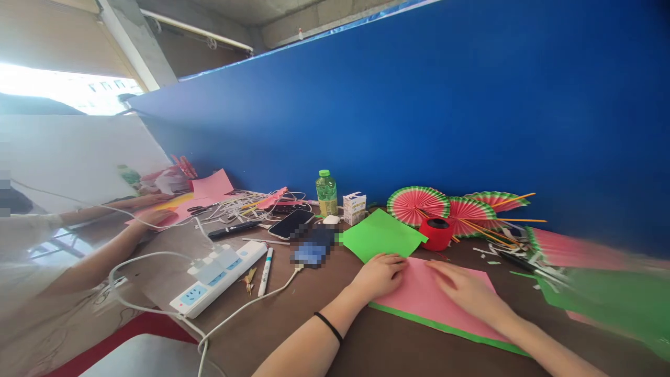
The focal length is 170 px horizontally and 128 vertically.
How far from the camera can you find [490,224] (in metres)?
0.41

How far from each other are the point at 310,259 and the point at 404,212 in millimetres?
290

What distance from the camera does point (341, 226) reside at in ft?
1.76

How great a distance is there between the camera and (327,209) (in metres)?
0.54

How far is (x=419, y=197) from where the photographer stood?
43.2 cm

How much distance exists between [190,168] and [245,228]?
1.788 ft

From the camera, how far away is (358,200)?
18.00 inches

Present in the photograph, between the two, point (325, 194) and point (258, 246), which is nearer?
point (258, 246)

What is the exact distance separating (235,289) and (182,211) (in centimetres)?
54.1

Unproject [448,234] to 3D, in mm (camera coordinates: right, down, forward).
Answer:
(268, 134, 377)

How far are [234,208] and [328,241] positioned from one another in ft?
1.39

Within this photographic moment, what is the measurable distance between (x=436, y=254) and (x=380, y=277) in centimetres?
17.8

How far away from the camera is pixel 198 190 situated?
31.76 inches

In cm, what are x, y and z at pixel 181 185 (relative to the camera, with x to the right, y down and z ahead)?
(-78.2, -3.4, 88.6)

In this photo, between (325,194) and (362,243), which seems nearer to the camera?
(362,243)

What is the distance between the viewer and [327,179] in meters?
0.49

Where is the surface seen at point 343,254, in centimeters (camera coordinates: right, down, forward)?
(3.6, 21.3, 41.9)

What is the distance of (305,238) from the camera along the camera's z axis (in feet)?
1.56

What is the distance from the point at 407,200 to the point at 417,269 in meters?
0.21

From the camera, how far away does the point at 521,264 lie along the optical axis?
34.5 cm
